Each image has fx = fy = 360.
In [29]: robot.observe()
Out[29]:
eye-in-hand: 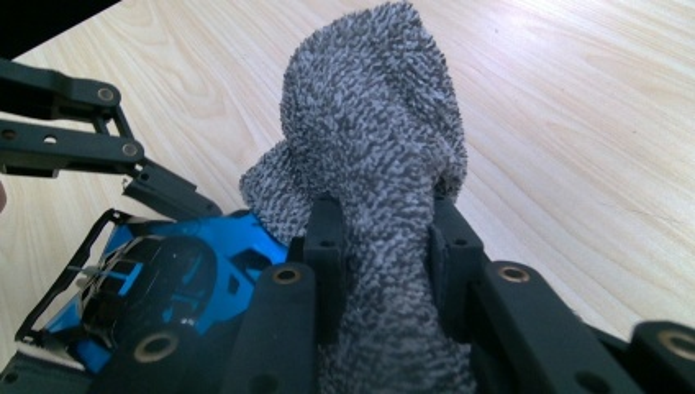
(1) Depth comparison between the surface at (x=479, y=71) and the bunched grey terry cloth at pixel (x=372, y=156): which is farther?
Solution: The surface at (x=479, y=71) lies farther out.
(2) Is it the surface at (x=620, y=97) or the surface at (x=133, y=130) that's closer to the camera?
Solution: The closer one is the surface at (x=620, y=97).
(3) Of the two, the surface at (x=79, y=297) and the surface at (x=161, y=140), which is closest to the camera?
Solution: Pretty sure it's the surface at (x=79, y=297).
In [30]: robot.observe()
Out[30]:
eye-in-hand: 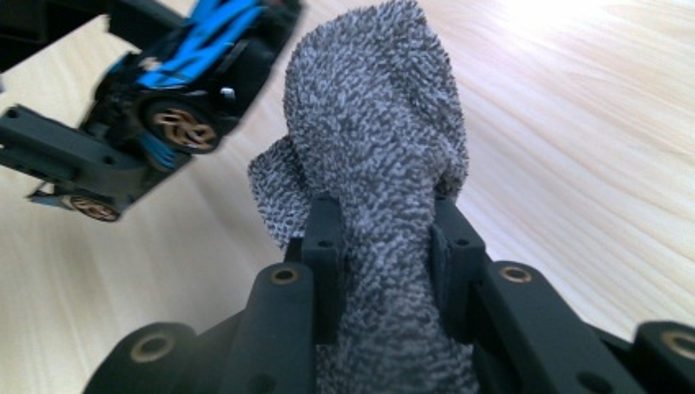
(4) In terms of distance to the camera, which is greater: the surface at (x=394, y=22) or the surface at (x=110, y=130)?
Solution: The surface at (x=110, y=130) is the farther one.
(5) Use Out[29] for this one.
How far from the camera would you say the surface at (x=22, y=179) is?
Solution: Approximately 287 mm.
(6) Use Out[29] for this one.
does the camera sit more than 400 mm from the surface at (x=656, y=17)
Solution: nope
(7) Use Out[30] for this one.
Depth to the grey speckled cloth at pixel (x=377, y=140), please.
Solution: About 92 mm.
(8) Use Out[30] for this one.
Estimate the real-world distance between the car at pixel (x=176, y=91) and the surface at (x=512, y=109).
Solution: 202 mm or so.
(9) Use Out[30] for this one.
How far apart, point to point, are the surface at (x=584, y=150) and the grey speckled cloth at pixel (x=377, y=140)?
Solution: Somewhere around 169 mm.
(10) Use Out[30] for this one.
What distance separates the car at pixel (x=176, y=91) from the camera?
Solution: Looks like 88 mm.
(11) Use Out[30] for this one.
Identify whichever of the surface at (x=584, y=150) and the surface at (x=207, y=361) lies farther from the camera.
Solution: The surface at (x=584, y=150), it's more distant.
